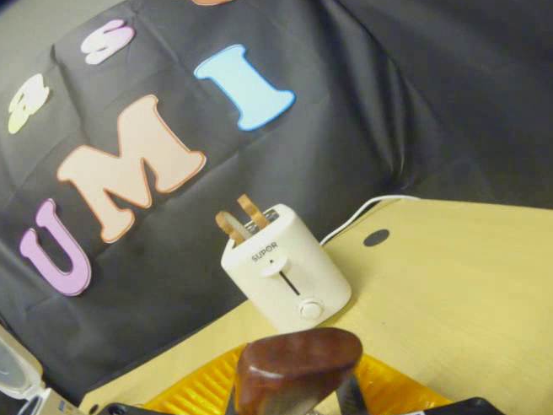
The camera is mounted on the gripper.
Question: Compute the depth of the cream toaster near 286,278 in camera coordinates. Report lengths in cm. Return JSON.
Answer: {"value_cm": 31.8}

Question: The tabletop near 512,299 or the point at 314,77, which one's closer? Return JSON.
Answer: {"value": "tabletop near 512,299"}

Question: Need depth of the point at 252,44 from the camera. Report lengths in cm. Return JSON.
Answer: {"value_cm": 68.4}

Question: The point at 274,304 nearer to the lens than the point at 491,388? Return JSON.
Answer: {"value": false}

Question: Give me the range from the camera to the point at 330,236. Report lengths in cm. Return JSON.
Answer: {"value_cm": 64.9}

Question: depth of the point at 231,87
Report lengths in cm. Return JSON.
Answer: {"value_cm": 67.7}

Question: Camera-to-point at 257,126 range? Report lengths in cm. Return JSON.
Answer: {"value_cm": 67.5}

